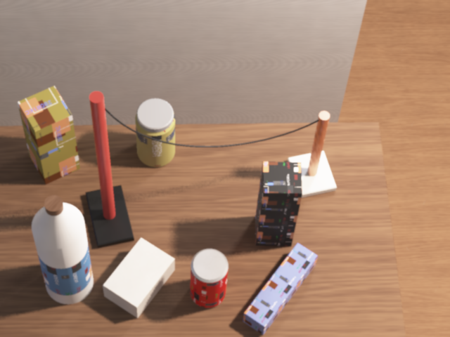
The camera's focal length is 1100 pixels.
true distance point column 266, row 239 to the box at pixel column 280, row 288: 0.11 m
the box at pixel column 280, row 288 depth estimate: 2.01 m
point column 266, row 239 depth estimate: 2.07 m
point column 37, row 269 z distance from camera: 2.05 m
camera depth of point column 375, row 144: 2.22 m
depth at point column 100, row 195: 2.12 m
